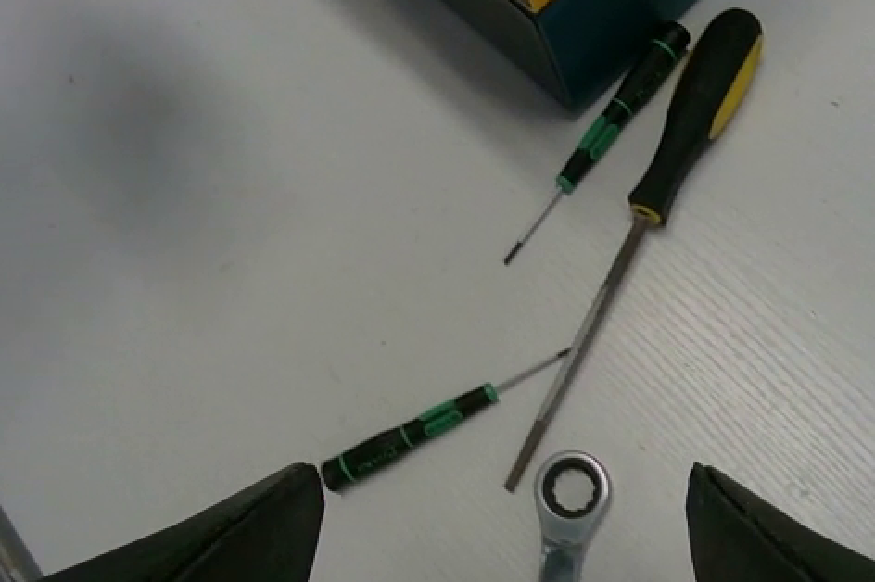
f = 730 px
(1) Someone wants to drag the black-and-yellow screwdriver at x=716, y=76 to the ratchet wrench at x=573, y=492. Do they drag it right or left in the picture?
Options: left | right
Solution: left
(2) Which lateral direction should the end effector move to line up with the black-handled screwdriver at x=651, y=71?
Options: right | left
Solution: right
